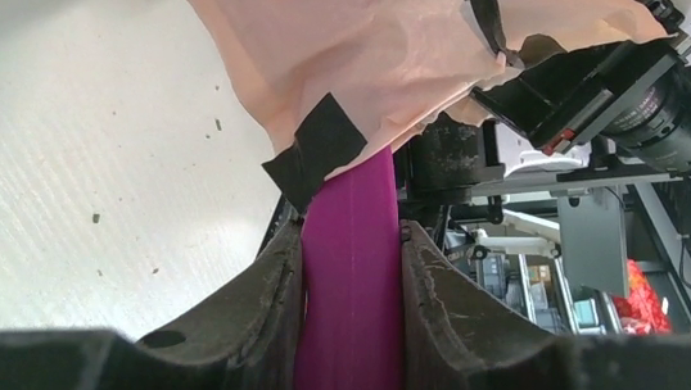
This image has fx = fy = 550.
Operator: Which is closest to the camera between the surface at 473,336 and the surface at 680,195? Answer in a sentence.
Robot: Of the surface at 473,336 and the surface at 680,195, the one in front from the camera's view is the surface at 473,336.
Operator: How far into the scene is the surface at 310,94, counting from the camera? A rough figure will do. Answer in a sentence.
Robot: The surface at 310,94 appears at a camera distance of 15 cm.
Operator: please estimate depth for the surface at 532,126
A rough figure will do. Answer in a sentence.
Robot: The distance from the camera to the surface at 532,126 is 31 cm.
